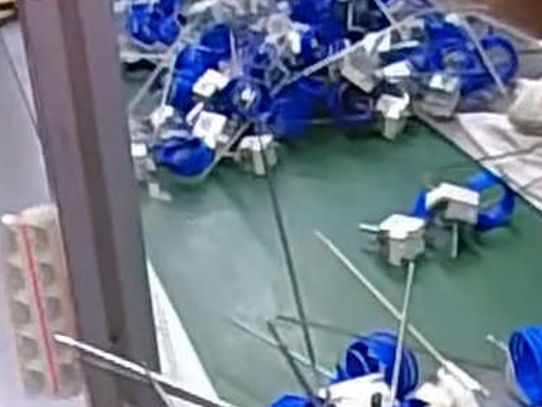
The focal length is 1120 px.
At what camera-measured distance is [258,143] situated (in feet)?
3.511

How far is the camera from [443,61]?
1153 millimetres

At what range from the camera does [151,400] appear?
2.027 feet

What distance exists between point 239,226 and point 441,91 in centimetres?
27.2

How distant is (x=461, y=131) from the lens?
1127mm

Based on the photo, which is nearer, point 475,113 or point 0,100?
point 475,113

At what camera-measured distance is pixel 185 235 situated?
40.82 inches

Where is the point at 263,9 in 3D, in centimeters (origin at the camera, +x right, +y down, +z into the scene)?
(-0.7, -20.1, 117.9)

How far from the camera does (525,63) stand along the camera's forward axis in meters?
1.325

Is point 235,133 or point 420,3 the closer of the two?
point 235,133

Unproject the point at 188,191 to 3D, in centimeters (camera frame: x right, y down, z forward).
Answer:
(-7.7, -1.1, 106.8)

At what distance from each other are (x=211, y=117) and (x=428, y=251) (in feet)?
0.952

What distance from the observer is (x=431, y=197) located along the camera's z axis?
91.0 centimetres

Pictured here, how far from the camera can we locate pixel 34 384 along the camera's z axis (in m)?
0.613

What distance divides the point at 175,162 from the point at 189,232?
8.2 cm

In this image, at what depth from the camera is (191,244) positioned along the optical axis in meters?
1.032

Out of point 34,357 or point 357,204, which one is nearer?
point 34,357

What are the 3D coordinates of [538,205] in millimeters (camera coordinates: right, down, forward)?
(232, 2, 964)

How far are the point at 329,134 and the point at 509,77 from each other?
0.213 meters

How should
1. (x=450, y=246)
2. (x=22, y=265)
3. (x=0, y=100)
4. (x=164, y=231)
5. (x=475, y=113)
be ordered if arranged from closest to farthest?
(x=22, y=265), (x=450, y=246), (x=164, y=231), (x=475, y=113), (x=0, y=100)

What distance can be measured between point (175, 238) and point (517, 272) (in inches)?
12.47

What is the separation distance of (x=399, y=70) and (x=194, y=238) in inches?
11.15

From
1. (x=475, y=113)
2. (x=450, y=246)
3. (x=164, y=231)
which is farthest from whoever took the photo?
(x=475, y=113)
